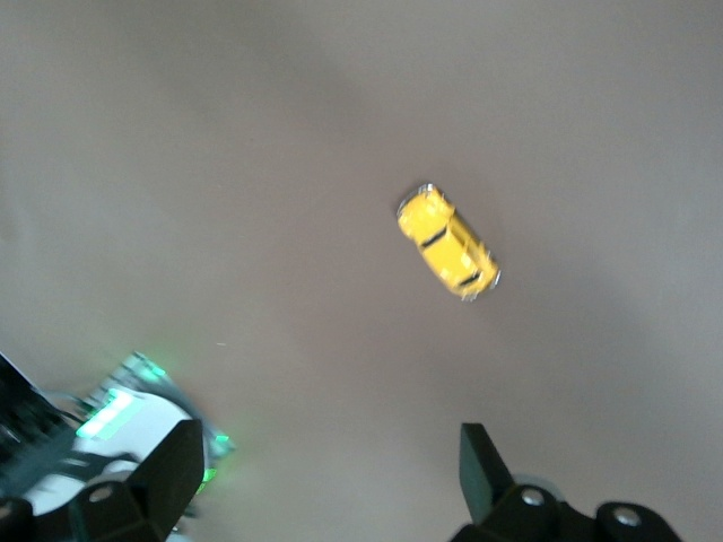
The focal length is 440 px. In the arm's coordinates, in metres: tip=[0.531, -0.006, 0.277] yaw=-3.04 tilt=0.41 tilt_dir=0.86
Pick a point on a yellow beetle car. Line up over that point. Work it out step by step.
Yellow beetle car: at (450, 247)
Going straight down, the gripper lands at: (433, 236)
Offset right in the image ≈ 0.015 m
Offset up in the image ≈ -0.009 m
Image right, in the arm's axes = (cos(yaw), sin(yaw)) = (cos(-3.04), sin(-3.04)) = (-0.995, -0.101)
Image up, in the arm's axes = (-sin(yaw), cos(yaw)) = (0.101, -0.995)
Move = offset right × image right + offset up × image up = 0.015 × (-0.995, -0.101) + (-0.009) × (0.101, -0.995) = (-0.016, 0.007) m
Target = tip + move = (0.531, -0.006) + (-0.016, 0.007) = (0.515, 0.001) m
Length of the move = √((-0.016)² + 0.007²) = 0.017 m
Already lined up (within 0.02 m)? 0.017 < 0.02, so yes
